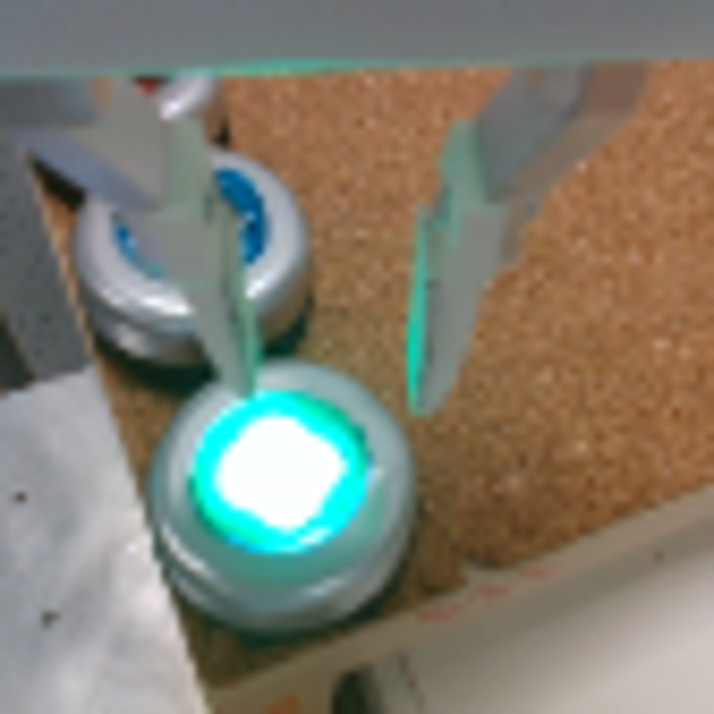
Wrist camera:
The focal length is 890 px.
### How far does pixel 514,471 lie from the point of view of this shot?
26.0 cm

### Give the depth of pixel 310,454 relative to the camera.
21.7 cm

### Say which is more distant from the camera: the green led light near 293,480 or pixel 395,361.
Pixel 395,361

